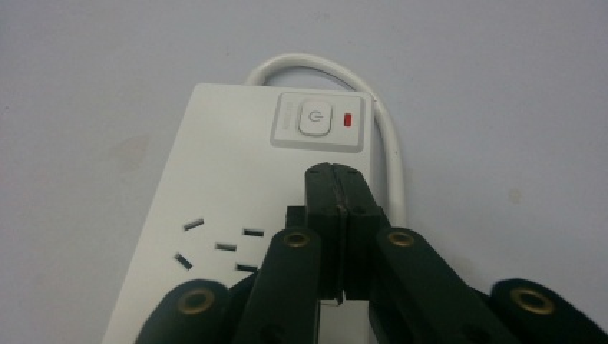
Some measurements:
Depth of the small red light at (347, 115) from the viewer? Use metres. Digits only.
0.131
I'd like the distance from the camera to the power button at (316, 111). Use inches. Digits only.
5.2
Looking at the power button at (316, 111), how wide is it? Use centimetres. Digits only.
1.3
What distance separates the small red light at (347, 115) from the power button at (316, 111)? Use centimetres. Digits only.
1.3
